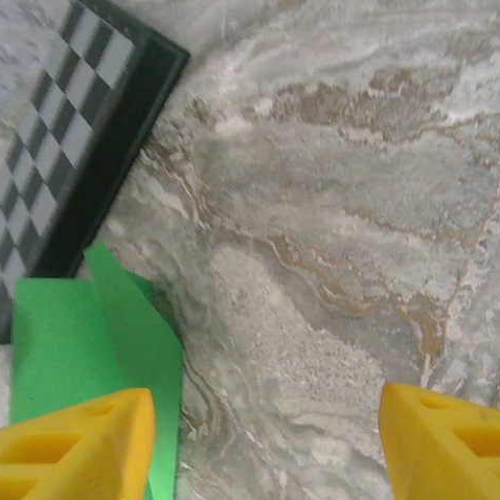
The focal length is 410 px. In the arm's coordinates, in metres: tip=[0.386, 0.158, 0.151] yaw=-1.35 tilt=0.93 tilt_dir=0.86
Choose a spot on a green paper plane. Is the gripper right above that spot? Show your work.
Green paper plane: at (85, 335)
Going straight down, the gripper lands at: (442, 378)
Error right in the picture ≈ -0.224 m
Error up in the picture ≈ 0.031 m
Picture right, in the arm's axes = (cos(yaw), sin(yaw)) = (cos(-1.35), sin(-1.35)) = (0.219, -0.976)
Picture up, in the arm's axes = (-sin(yaw), cos(yaw)) = (0.976, 0.219)
Move = error right · picture right + error up · picture up = -0.224 · (0.219, -0.976) + 0.031 · (0.976, 0.219) = (-0.019, 0.225) m
New position = tip + move = (0.386, 0.158) + (-0.019, 0.225) = (0.367, 0.383) m
Distance to move = √((-0.019)² + 0.225²) = 0.226 m
Lined up (within 0.02 m)? 0.226 ≥ 0.02, so no
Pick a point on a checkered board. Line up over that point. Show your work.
Checkered board: at (64, 137)
Going straight down, the gripper lands at: (442, 378)
Error right in the picture ≈ -0.301 m
Error up in the picture ≈ 0.219 m
Picture right, in the arm's axes = (cos(yaw), sin(yaw)) = (cos(-1.35), sin(-1.35)) = (0.219, -0.976)
Picture up, in the arm's axes = (-sin(yaw), cos(yaw)) = (0.976, 0.219)
Move = error right · picture right + error up · picture up = -0.301 · (0.219, -0.976) + 0.219 · (0.976, 0.219) = (0.148, 0.342) m
New position = tip + move = (0.386, 0.158) + (0.148, 0.342) = (0.534, 0.500) m
Distance to move = √(0.148² + 0.342²) = 0.373 m
Lined up already (within 0.02 m)? 0.373 ≥ 0.02, so no
